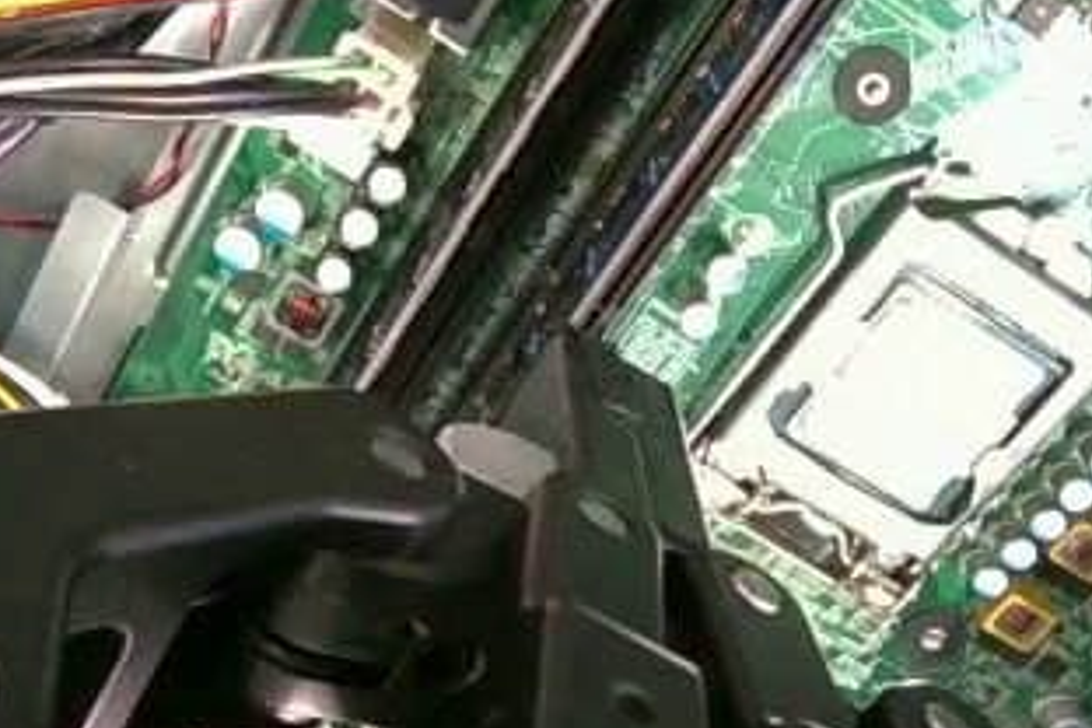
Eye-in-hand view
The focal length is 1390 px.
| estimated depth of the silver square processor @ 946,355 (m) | 0.23 |
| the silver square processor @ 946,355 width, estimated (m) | 0.06 |
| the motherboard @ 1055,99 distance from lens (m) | 0.21 |
